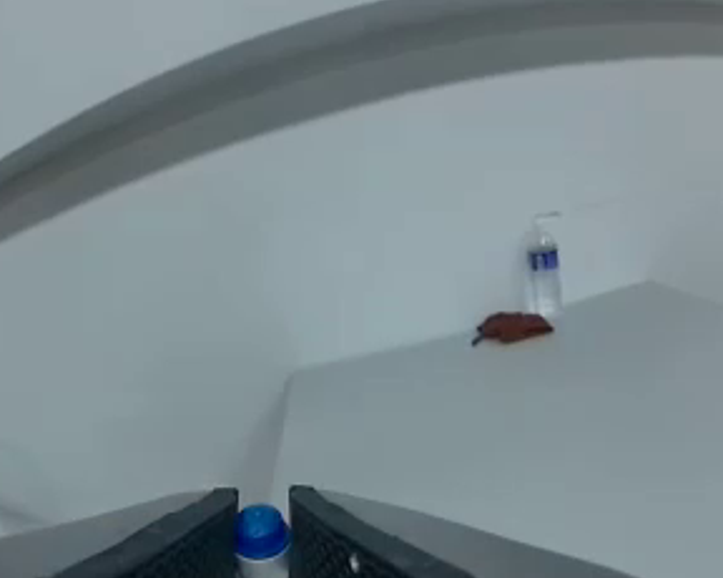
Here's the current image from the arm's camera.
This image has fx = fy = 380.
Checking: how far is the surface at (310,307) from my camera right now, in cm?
Looks like 79.7 cm.
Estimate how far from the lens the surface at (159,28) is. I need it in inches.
About 20.2 in from the camera.
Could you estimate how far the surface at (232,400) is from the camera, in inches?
The surface at (232,400) sits about 32.5 in away.
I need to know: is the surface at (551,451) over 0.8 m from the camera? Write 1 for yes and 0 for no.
0
